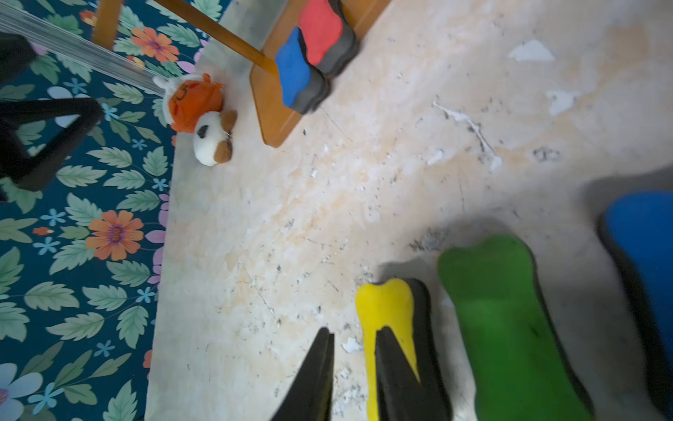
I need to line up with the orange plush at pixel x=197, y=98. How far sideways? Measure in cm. 23.2 cm left to line up with the orange plush at pixel x=197, y=98.
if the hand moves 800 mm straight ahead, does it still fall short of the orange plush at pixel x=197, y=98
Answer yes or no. no
